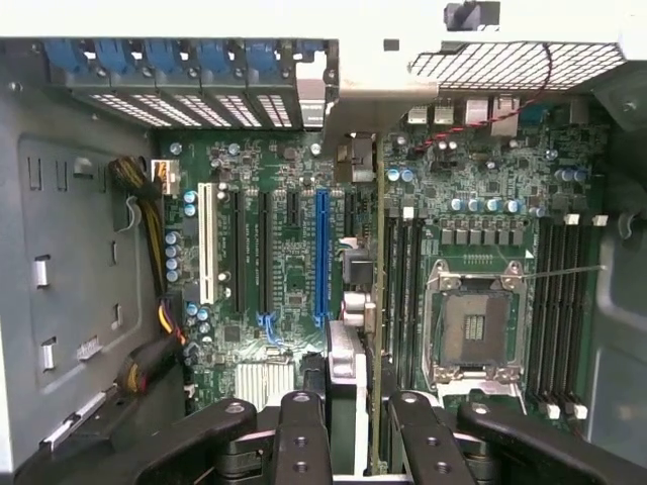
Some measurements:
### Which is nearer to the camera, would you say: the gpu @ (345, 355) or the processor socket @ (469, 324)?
the gpu

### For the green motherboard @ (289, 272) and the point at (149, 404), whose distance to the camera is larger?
the green motherboard @ (289, 272)

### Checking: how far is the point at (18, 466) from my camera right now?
16 cm

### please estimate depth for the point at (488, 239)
29 cm

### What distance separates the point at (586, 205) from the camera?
29 cm

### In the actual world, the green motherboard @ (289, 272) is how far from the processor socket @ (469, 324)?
14 cm

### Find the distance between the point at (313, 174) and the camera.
29 cm

